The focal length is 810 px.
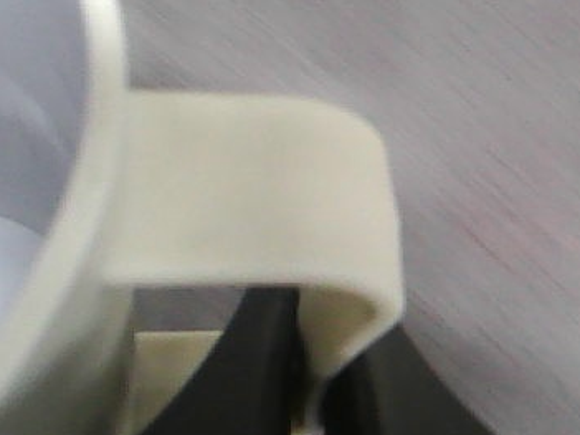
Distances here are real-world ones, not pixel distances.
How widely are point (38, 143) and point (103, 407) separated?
5.3cm

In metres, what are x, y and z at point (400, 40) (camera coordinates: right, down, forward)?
(0.048, -0.076, 0.343)

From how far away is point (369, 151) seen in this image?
86mm

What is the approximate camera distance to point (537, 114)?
32.8 centimetres

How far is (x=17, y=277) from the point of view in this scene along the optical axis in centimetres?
16.1

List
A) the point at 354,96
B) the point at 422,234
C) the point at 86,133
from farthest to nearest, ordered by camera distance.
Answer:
the point at 354,96
the point at 422,234
the point at 86,133

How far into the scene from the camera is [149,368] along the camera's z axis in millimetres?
145

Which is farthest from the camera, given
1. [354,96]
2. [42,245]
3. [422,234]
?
[354,96]

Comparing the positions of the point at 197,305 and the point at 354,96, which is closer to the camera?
the point at 197,305

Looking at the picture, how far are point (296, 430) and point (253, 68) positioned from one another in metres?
0.25

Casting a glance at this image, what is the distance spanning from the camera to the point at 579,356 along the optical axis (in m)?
0.27

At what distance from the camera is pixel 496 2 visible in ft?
1.18

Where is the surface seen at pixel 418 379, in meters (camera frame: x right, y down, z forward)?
(0.013, 0.016, 0.085)

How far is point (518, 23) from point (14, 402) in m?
0.33

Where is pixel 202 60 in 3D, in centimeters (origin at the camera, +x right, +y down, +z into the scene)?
(-3.6, -6.4, 32.7)

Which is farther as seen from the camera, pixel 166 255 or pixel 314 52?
pixel 314 52

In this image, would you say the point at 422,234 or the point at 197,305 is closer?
the point at 197,305

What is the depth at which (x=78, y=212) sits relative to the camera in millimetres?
67

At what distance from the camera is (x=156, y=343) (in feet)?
0.50

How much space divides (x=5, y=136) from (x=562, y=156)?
9.35 inches

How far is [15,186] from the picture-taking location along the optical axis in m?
0.15

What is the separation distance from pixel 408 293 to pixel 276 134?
200 millimetres

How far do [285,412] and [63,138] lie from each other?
0.06 metres
